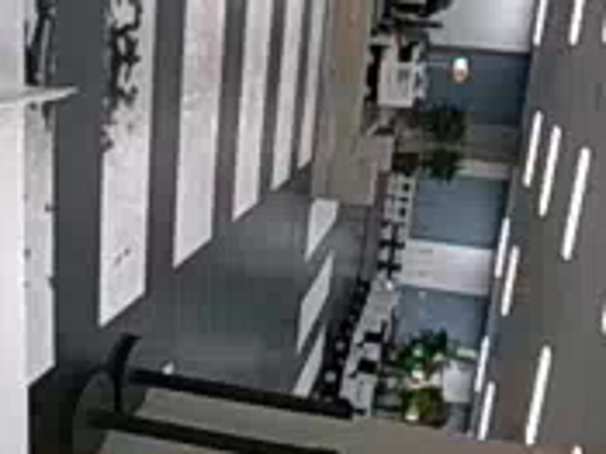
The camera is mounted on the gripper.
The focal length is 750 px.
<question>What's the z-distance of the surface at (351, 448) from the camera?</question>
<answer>2.95 m.</answer>
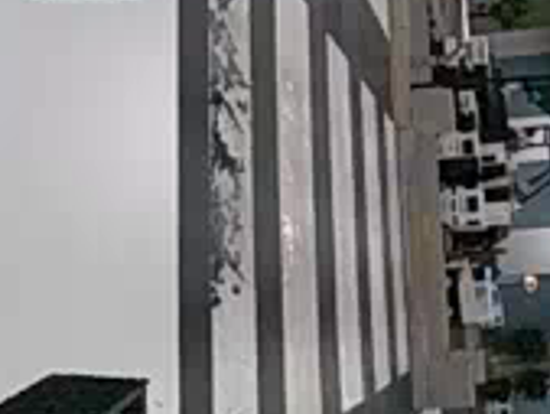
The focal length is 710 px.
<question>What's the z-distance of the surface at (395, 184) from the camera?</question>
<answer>6.24 m.</answer>
